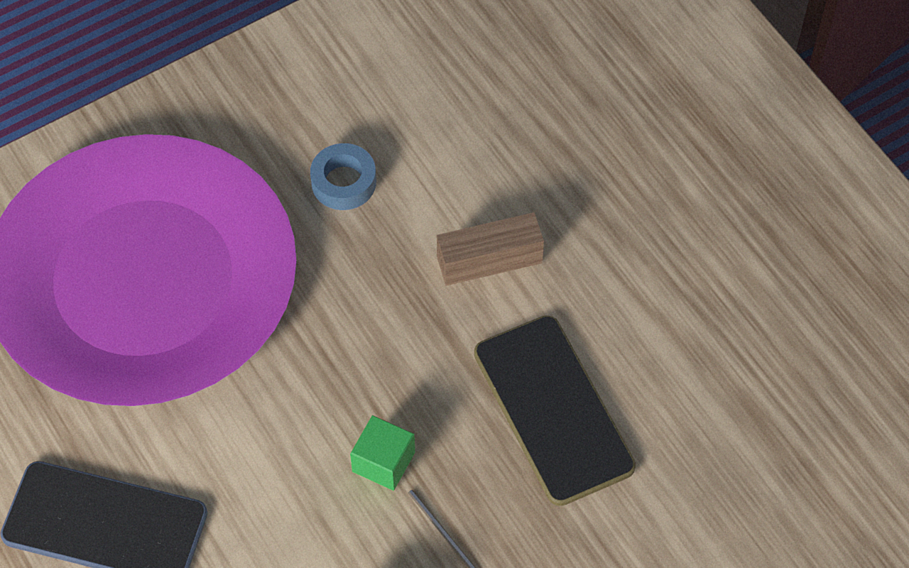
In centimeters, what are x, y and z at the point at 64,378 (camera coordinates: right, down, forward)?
(-30.6, 7.5, 156.1)

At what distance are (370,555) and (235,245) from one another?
29.4 cm

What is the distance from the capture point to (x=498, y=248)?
62.90 inches

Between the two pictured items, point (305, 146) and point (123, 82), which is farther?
point (123, 82)

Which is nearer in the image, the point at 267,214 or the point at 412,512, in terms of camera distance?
the point at 412,512

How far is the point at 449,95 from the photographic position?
171.5 centimetres

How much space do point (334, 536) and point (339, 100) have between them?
40.3cm

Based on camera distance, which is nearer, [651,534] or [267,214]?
[651,534]

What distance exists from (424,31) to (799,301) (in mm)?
410

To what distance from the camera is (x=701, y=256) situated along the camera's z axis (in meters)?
1.636

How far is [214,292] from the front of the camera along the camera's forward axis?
161.5 cm

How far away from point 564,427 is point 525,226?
17.1cm

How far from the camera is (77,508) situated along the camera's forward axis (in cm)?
151.8

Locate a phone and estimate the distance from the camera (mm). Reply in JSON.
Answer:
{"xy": [101, 520], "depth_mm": 1513}

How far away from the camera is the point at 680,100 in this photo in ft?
5.616

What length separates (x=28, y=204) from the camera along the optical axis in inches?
64.54

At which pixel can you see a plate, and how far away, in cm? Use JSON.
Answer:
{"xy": [142, 270], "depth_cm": 162.6}

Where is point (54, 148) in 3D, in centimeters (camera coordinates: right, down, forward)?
(-34.0, -11.5, 168.9)

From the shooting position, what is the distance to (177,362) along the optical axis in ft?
5.179
